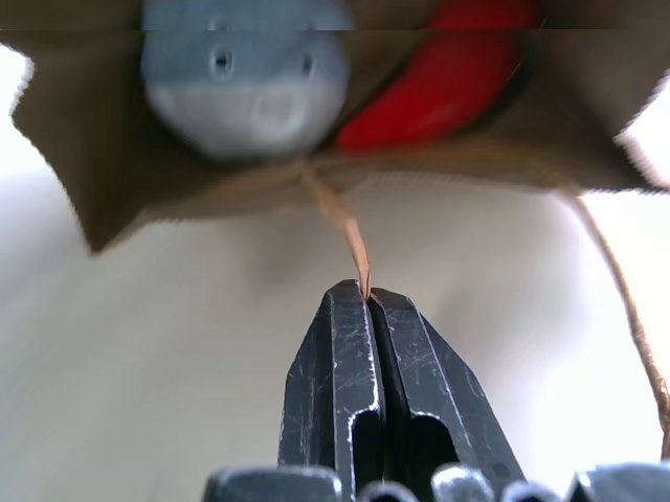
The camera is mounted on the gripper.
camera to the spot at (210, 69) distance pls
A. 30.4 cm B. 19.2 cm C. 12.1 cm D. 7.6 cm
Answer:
C. 12.1 cm
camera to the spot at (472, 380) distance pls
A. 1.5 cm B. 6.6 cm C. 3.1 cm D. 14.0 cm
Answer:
B. 6.6 cm
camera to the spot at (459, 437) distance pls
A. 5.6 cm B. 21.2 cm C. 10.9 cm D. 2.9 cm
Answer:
A. 5.6 cm
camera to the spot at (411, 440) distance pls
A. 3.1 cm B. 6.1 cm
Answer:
B. 6.1 cm
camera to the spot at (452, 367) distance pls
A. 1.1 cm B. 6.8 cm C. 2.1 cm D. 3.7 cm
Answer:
B. 6.8 cm
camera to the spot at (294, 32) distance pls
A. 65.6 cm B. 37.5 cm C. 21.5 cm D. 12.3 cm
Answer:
D. 12.3 cm
